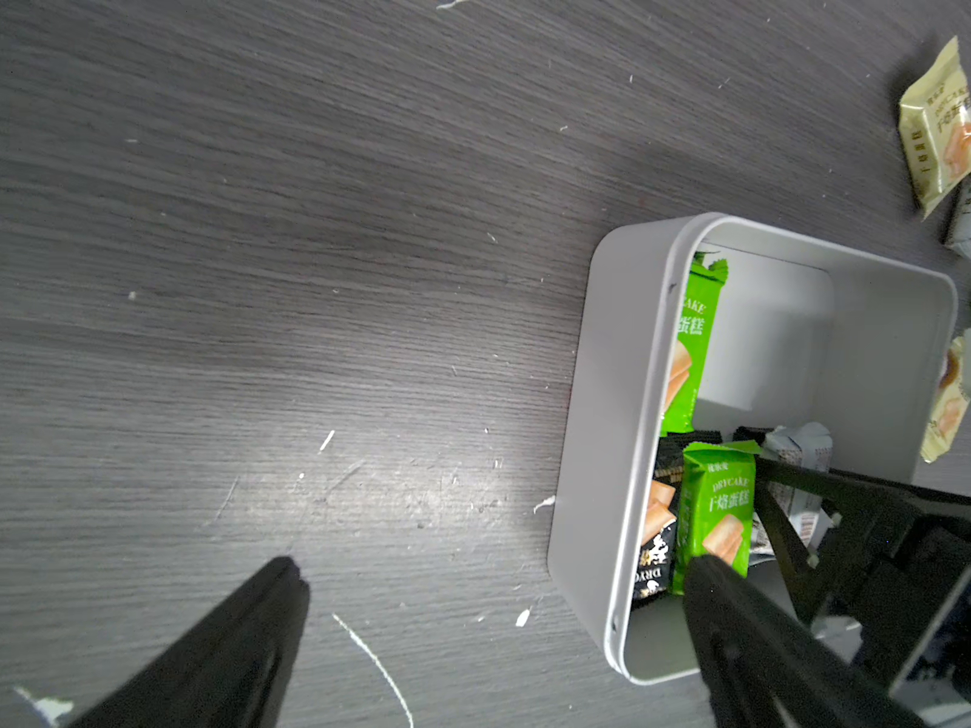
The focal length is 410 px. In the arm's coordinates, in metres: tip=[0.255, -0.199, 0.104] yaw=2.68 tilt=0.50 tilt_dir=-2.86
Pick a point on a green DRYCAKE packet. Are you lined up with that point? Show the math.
Green DRYCAKE packet: pixel (704, 281)
Spot straight below the gripper: (403, 450)
Gap right in the image ≈ 0.127 m
Gap up in the image ≈ 0.068 m
Image right, in the arm's axes = (cos(yaw), sin(yaw)) = (cos(2.68), sin(2.68)) = (-0.895, 0.445)
Image up, in the arm's axes = (-sin(yaw), cos(yaw)) = (-0.445, -0.895)
Move = gap right × image right + gap up × image up = 0.127 × (-0.895, 0.445) + 0.068 × (-0.445, -0.895) = (-0.144, -0.004) m
Target = tip + move = (0.255, -0.199) + (-0.144, -0.004) = (0.111, -0.203) m
Length of the move = √((-0.144)² + (-0.004)²) = 0.144 m
Lined up (within 0.02 m)? 0.144 ≥ 0.02, so no
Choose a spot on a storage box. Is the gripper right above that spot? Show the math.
Storage box: pixel (834, 322)
Spot straight below the gripper: (403, 450)
Gap right in the image ≈ 0.272 m
Gap up in the image ≈ 0.045 m
Image right, in the arm's axes = (cos(yaw), sin(yaw)) = (cos(2.68), sin(2.68)) = (-0.895, 0.445)
Image up, in the arm's axes = (-sin(yaw), cos(yaw)) = (-0.445, -0.895)
Move = gap right × image right + gap up × image up = 0.272 × (-0.895, 0.445) + 0.045 × (-0.445, -0.895) = (-0.263, 0.081) m
Target = tip + move = (0.255, -0.199) + (-0.263, 0.081) = (-0.008, -0.118) m
Length of the move = √((-0.263)² + 0.081²) = 0.275 m
Lined up (within 0.02 m)? 0.275 ≥ 0.02, so no
